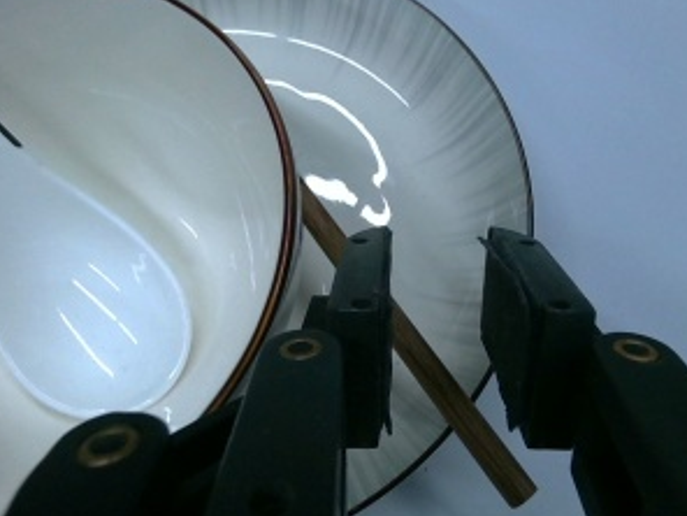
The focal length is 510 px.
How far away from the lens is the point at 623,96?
181mm

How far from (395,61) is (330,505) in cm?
14.8

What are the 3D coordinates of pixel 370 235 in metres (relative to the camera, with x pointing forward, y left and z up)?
(0.103, -0.006, 0.005)

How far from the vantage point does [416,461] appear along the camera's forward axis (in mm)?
137

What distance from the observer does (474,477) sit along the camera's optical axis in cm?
14.6

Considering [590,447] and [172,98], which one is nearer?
[590,447]

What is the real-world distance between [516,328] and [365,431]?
1.15 inches

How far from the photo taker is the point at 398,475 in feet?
0.45

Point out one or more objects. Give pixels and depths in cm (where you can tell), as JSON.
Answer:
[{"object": "chopstick", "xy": [414, 356]}, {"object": "plate", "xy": [449, 122], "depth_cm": 15.7}]

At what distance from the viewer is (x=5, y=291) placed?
0.13 meters

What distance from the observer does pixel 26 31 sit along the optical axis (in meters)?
0.12

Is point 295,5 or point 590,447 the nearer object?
point 590,447

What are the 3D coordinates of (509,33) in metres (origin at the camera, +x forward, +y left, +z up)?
(0.192, -0.066, 0.089)

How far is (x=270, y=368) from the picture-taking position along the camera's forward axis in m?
0.07

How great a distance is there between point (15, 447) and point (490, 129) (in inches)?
5.98

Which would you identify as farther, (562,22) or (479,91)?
(562,22)

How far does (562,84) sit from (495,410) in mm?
123

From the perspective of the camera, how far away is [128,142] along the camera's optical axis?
148 mm
